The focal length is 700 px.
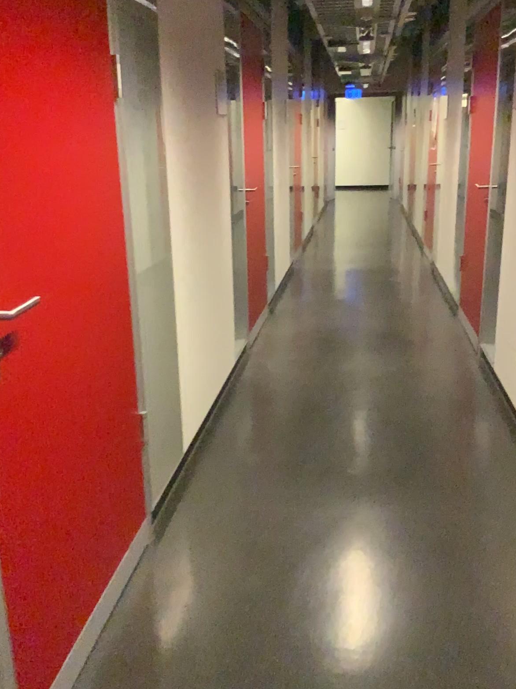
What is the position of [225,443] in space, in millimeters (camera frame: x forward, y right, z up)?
(3353, -153, -469)

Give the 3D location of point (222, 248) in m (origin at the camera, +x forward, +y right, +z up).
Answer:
(4.08, -0.21, 0.56)

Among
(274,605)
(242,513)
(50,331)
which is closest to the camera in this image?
(50,331)

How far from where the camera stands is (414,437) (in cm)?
332

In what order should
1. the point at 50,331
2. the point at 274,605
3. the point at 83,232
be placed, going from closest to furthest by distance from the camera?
1. the point at 50,331
2. the point at 83,232
3. the point at 274,605

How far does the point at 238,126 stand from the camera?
4362 millimetres

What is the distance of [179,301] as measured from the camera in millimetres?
2952

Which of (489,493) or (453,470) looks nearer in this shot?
(489,493)

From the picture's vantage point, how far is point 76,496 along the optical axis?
6.27 feet

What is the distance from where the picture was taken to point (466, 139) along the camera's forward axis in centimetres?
482

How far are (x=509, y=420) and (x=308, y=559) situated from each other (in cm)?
151

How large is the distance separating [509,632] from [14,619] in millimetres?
1355

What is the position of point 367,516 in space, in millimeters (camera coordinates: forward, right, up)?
(2665, 415, -649)

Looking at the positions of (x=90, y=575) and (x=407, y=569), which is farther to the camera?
(x=407, y=569)

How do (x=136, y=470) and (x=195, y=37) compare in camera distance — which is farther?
(x=195, y=37)

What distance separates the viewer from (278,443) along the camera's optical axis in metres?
3.33

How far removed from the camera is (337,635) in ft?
6.68

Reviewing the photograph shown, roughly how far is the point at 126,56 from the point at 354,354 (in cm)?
270

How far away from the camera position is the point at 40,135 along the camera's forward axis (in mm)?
1635

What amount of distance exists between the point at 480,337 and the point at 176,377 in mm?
2316

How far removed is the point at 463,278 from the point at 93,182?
11.0 ft

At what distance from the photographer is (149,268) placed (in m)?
2.49

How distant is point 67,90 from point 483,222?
3.08 m
